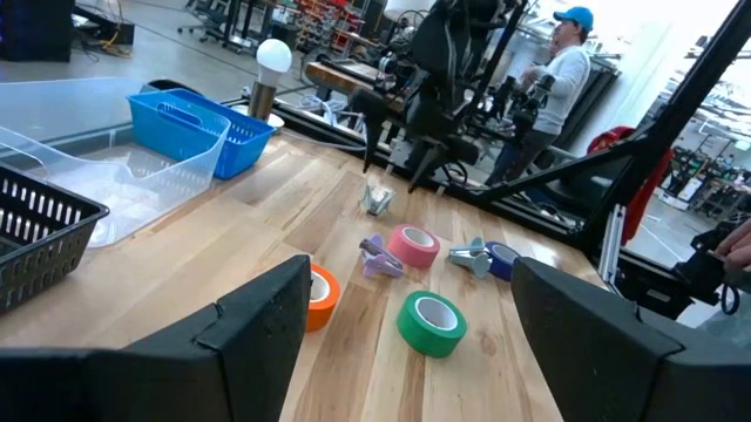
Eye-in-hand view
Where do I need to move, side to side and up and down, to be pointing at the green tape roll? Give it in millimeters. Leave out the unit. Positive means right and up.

(37, -154)

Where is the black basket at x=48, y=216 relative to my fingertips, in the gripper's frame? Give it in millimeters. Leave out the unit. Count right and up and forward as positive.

(-244, -36, 152)

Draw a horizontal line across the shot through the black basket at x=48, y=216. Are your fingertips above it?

no

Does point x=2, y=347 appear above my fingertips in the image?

no

